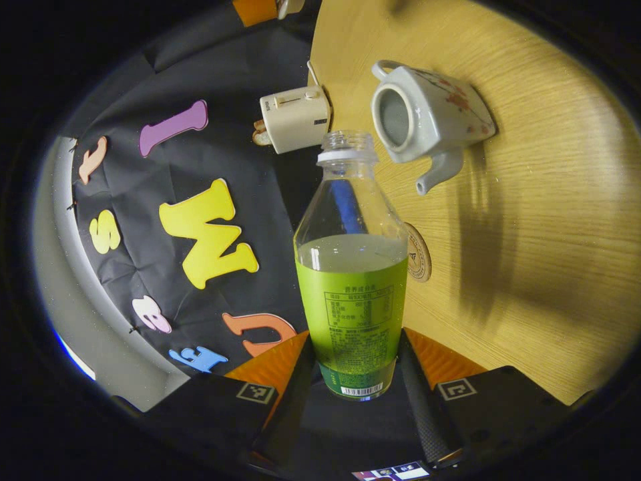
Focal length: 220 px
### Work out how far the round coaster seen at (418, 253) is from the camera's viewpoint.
The distance from the camera to the round coaster seen at (418, 253) is 26.9 cm.

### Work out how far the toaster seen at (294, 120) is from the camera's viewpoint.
The distance from the camera to the toaster seen at (294, 120) is 38.7 cm.

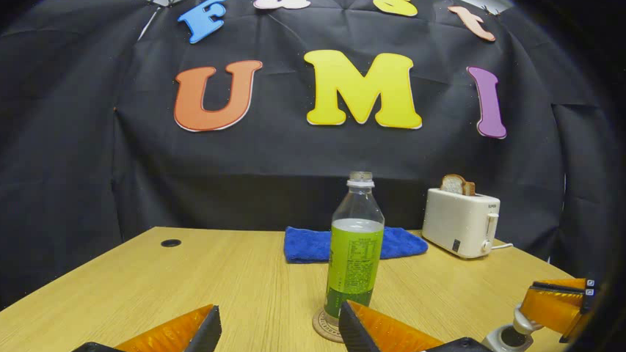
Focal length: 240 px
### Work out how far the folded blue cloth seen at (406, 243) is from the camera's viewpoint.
The distance from the camera to the folded blue cloth seen at (406, 243) is 48.7 cm.

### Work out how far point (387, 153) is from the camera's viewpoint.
The distance from the camera to point (387, 153) is 64.9 cm.

